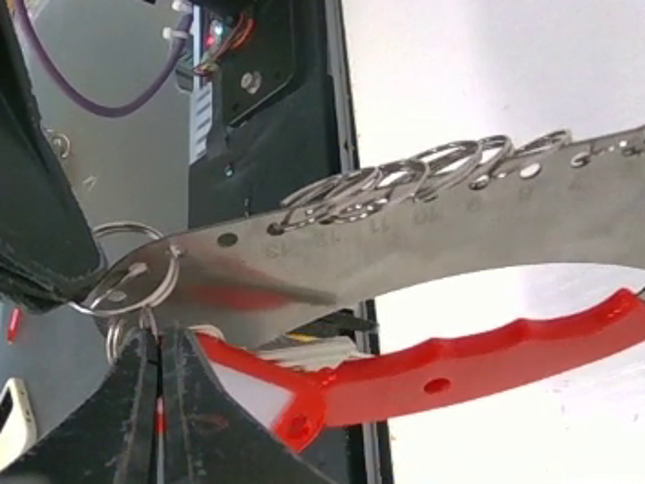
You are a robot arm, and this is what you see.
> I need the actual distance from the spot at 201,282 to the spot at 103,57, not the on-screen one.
Approx. 60.0 cm
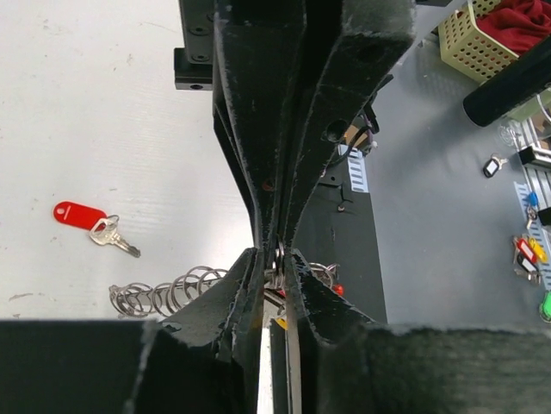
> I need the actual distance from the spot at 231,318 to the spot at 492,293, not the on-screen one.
Approx. 58.8 cm
